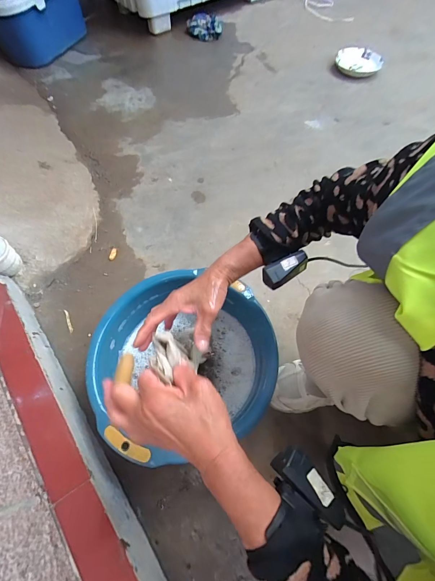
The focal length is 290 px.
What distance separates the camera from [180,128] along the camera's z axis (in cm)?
102.5

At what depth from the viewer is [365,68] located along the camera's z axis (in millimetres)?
1160

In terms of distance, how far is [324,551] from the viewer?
0.715ft

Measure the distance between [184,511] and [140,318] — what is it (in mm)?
365

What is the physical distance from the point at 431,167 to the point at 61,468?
0.592m

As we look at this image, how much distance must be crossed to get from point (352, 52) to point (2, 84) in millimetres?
1421

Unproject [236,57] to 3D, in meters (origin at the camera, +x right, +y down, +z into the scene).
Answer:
(0.084, -1.012, 1.249)

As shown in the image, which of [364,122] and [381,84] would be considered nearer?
[364,122]

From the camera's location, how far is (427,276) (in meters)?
0.204

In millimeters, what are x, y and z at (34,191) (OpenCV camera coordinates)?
(-516, -280, 809)

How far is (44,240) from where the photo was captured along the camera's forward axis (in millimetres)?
732

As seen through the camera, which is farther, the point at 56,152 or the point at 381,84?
the point at 381,84

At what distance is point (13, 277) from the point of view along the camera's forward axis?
2.278 ft

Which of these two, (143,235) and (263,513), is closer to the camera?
(263,513)

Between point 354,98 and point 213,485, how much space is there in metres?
1.358

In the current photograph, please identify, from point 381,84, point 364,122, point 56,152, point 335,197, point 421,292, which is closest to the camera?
point 421,292

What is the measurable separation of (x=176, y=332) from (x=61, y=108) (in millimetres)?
1071

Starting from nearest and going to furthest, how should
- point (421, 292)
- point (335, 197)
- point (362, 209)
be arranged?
point (421, 292) → point (362, 209) → point (335, 197)

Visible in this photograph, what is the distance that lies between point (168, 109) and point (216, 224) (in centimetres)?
58.1

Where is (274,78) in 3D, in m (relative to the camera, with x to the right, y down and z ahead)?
(0.233, -0.864, 1.167)

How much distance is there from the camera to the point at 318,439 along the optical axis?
0.574 m

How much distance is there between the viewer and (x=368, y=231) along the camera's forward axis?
0.255 metres

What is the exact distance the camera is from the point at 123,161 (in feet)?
3.127
